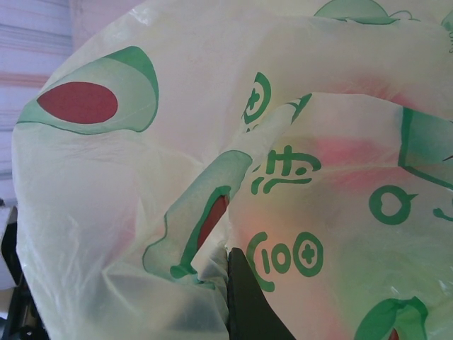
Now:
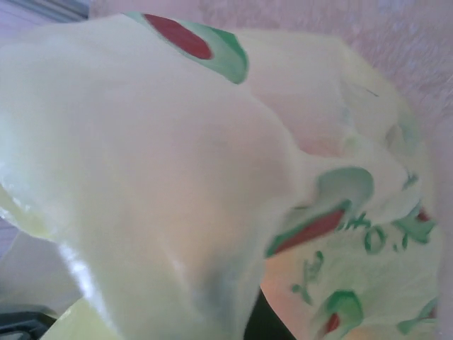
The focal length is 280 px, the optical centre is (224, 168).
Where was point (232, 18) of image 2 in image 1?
out of view
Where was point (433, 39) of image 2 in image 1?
out of view
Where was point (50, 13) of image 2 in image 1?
out of view
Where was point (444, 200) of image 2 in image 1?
out of view
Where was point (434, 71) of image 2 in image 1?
out of view
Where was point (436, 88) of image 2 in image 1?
out of view
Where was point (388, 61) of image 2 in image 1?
out of view
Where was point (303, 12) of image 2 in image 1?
out of view
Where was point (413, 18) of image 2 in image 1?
out of view
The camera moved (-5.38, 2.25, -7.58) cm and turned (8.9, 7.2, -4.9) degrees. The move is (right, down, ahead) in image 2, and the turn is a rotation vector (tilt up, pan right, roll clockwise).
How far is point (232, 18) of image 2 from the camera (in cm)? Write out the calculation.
Match in image 1: out of view, so can't triangulate
Depth by eye ≈ 39.1 cm
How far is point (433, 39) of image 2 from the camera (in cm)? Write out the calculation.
Match in image 1: out of view, so can't triangulate
Depth by eye ≈ 23.7 cm
